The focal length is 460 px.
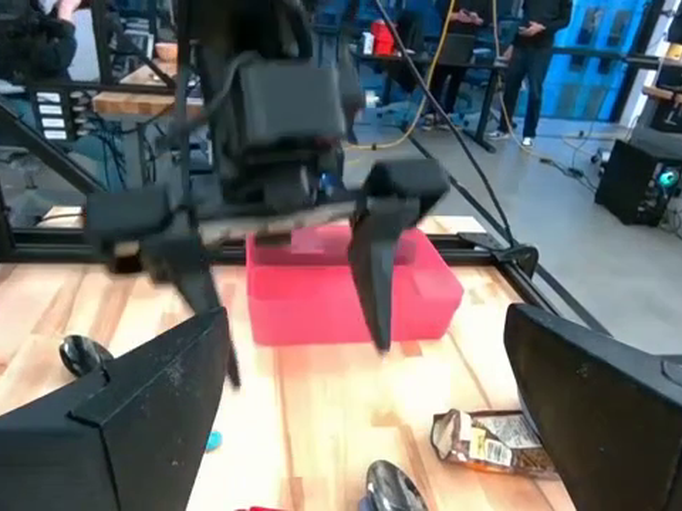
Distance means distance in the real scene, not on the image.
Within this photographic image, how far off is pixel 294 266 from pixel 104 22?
4.825 feet

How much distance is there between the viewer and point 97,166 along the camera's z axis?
1677mm

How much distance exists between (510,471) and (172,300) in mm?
426

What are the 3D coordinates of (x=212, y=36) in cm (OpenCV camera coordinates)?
(-6.2, -10.6, 22.1)

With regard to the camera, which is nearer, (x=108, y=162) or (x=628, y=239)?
(x=108, y=162)

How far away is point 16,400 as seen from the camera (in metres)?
0.424

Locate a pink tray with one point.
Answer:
[415, 290]

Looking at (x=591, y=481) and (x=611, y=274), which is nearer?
(x=591, y=481)

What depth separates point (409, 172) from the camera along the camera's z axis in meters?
0.251

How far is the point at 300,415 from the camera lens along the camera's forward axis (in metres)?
0.446

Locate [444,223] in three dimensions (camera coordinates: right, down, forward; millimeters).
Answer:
(189, -59, 854)

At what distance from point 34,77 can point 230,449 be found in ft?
5.411

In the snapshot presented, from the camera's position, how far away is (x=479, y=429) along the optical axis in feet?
1.358

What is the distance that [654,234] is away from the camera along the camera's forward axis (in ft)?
10.166

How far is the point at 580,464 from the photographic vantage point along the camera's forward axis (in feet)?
0.298

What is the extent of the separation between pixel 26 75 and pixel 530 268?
5.509 ft

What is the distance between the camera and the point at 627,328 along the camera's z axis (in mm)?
2122

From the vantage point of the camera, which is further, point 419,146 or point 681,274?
point 419,146
